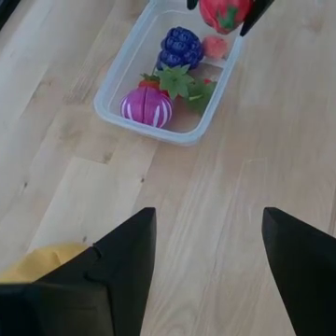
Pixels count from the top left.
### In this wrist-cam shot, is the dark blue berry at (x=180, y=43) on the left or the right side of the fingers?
left

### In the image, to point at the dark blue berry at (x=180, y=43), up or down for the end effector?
up

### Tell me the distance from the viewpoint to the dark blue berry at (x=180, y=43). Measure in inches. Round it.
13

